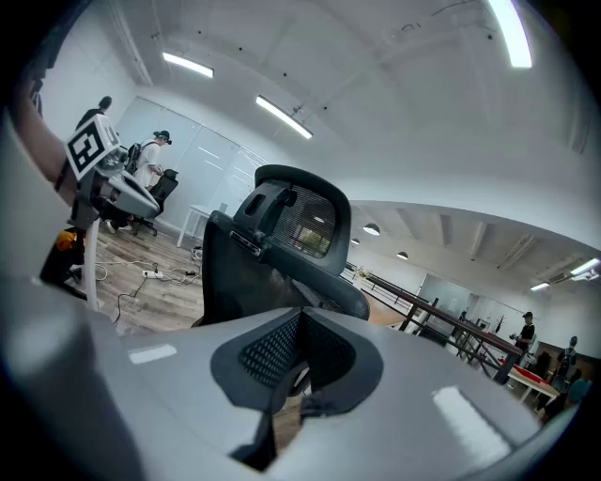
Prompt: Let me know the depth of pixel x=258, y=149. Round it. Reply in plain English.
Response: Seen from the camera, pixel x=258, y=149 lies at a depth of 3.3 m.

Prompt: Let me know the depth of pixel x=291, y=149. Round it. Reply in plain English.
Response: Seen from the camera, pixel x=291, y=149 lies at a depth of 3.7 m.

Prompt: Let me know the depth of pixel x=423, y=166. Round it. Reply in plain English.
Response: Seen from the camera, pixel x=423, y=166 lies at a depth of 1.6 m.

